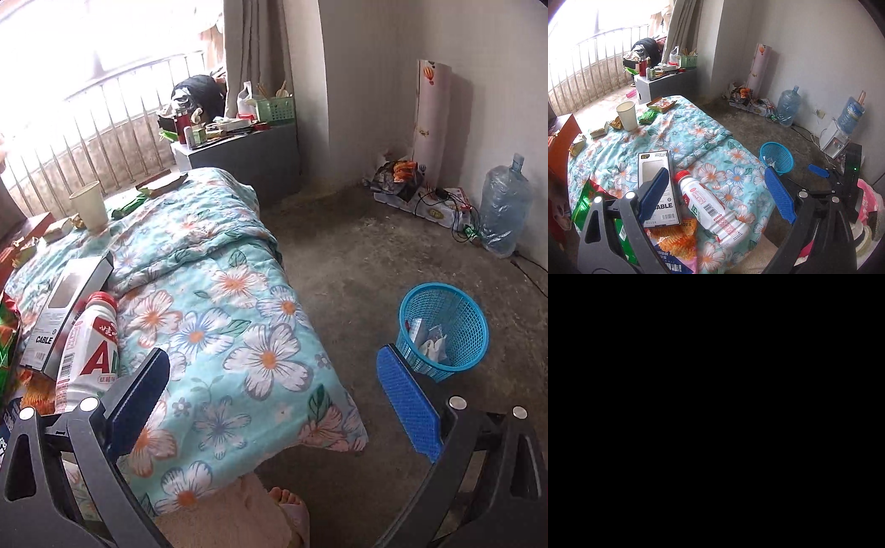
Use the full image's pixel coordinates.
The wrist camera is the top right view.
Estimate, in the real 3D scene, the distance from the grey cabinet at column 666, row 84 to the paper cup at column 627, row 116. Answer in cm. roughly 80.5 centimetres
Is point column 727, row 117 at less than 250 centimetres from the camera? yes
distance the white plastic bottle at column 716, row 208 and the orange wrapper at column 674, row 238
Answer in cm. roughly 10.8 centimetres
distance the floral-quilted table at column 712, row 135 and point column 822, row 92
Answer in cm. roughly 152.7 centimetres
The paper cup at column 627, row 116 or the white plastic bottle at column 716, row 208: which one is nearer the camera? the white plastic bottle
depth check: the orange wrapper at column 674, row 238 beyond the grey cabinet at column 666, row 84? no
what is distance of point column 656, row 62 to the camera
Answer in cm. roughly 121.9 centimetres
